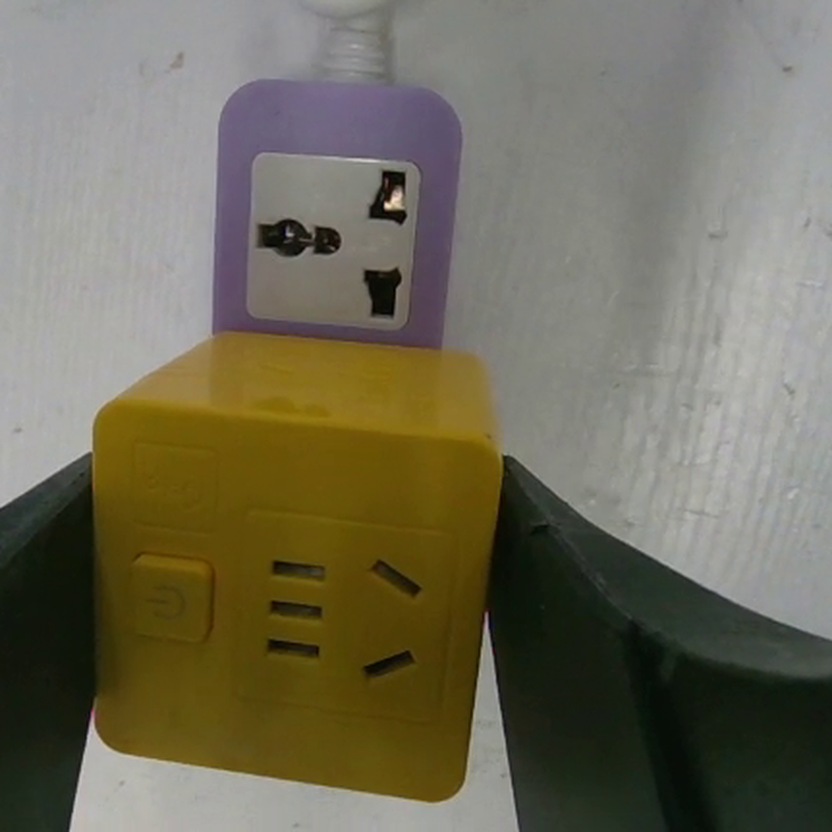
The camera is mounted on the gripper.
If x were measured rightward from the left edge, which of the yellow cube socket @ [288, 639] and the image centre would have the higher x, the centre or the object?
=> The centre
Trimming the image upward from its lower edge, which of the yellow cube socket @ [288, 639] or the purple power strip @ [334, 120] is the last to be trimmed off?
=> The purple power strip
